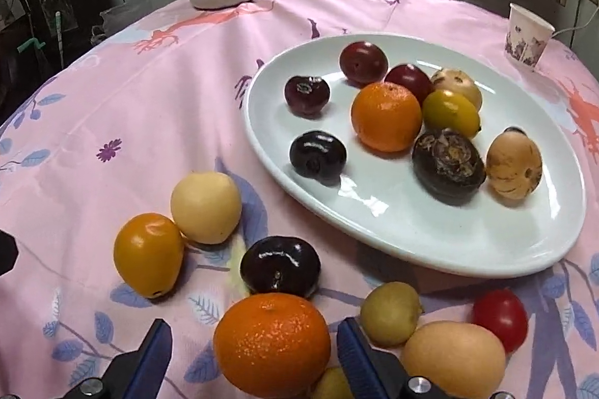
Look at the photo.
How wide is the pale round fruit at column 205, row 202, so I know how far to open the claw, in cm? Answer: 3.7 centimeters
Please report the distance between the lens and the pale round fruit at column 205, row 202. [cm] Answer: 15.3 centimeters
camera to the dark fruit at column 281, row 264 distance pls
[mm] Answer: 132 millimeters
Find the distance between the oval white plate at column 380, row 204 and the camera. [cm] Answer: 16.4 centimeters
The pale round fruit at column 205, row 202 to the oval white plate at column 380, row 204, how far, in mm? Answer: 95 millimeters
